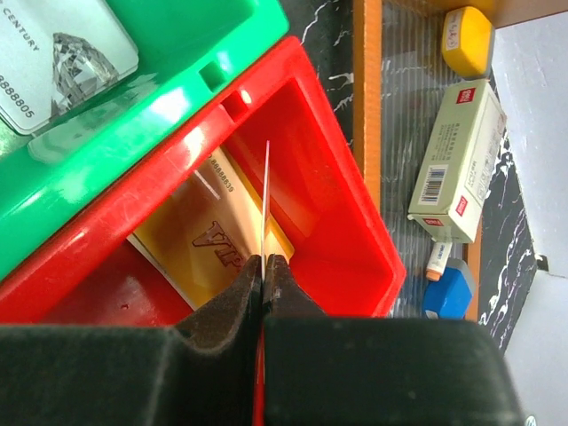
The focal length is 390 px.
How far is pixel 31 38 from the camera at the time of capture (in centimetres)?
13.5

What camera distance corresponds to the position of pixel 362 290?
0.177 m

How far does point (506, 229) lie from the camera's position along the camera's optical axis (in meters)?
0.479

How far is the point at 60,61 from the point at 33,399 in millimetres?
146

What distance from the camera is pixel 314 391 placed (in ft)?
0.098

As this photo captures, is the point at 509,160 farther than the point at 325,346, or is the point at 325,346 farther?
the point at 509,160

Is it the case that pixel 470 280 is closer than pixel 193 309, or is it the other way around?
pixel 193 309

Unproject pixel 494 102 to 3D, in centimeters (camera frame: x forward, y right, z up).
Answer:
(29.0, 16.0, 8.4)

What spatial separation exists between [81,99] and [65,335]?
0.457ft

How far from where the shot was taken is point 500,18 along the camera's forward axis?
304 millimetres

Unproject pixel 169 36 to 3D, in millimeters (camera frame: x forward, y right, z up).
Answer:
(144, -43, 66)

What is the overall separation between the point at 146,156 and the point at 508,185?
48.5cm

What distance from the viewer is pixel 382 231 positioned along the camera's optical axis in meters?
0.167

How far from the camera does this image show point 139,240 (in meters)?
0.156

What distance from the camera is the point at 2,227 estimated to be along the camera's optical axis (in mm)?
76

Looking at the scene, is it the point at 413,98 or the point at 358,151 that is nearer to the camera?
the point at 358,151

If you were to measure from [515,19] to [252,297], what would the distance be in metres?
0.335
